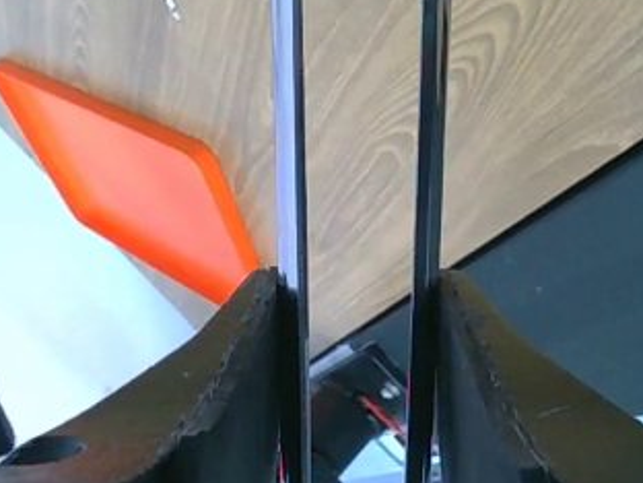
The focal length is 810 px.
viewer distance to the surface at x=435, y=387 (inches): 5
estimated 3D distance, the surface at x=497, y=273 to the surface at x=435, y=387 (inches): 12
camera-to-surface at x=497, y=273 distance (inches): 17
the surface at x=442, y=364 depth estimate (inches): 5
